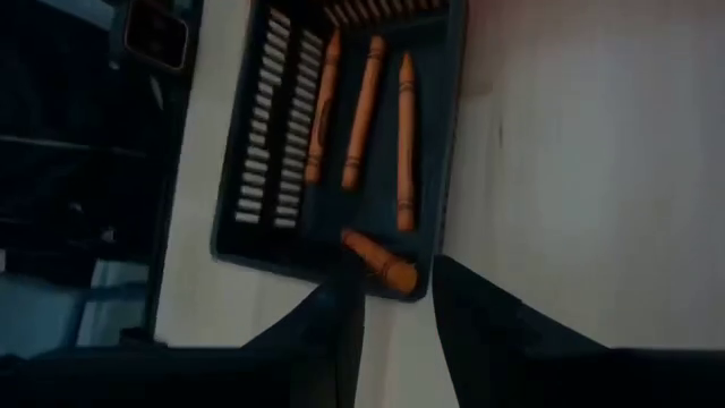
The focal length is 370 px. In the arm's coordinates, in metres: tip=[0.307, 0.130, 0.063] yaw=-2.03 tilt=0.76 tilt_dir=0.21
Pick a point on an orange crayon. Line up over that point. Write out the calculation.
Orange crayon: pixel (382, 261)
Spot straight below the gripper: (467, 274)
Error right in the picture ≈ -0.024 m
Error up in the picture ≈ 0.005 m
Picture right, in the arm's axes = (cos(yaw), sin(yaw)) = (cos(-2.03), sin(-2.03)) = (-0.443, -0.896)
Picture up, in the arm's axes = (-sin(yaw), cos(yaw)) = (0.896, -0.443)
Move = error right · picture right + error up · picture up = -0.024 · (-0.443, -0.896) + 0.005 · (0.896, -0.443) = (0.015, 0.019) m
Goal = tip + move = (0.307, 0.130) + (0.015, 0.019) = (0.322, 0.149) m
Length of the move = √(0.015² + 0.019²) = 0.024 m
Lined up before moving (within 0.02 m)? 0.024 ≥ 0.02, so no
